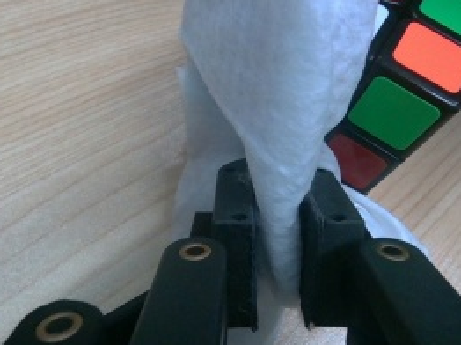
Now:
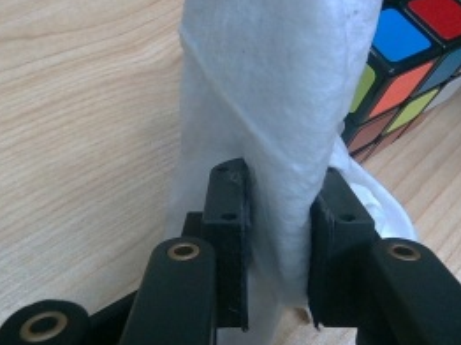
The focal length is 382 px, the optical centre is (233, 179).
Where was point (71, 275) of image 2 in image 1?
[101, 157]
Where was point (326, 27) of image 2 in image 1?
moved
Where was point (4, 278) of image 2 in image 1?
[39, 155]
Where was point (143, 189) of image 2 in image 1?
[168, 91]
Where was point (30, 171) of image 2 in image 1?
[63, 67]
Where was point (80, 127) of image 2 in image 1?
[109, 34]
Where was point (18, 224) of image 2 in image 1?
[51, 111]
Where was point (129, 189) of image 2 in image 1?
[155, 90]
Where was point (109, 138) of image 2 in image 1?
[137, 46]
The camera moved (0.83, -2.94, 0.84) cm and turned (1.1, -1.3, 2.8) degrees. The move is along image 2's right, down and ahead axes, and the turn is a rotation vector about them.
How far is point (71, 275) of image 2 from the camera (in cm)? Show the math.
Same point in image 1: (101, 157)
Lens distortion: small
With the camera's turn undone = (101, 157) rotated by (-1.1, 1.3, -2.8) degrees = (110, 171)
Disparity in y = 171 − 275 = -104 px
Pixels from centre = 171 − 179 = -8 px
Depth = (focal length × move down − pixels from centre × move ahead) / disparity = (382 × (-2.94) − (-8) × 0.84) / (-104) = (-1123.08 − (-6.72)) / (-104) = -1116.36 / (-104) = 10.7 cm
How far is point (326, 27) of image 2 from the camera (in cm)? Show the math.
Same point in image 1: it moved, so can't triangulate
Depth ≈ 5.1 cm
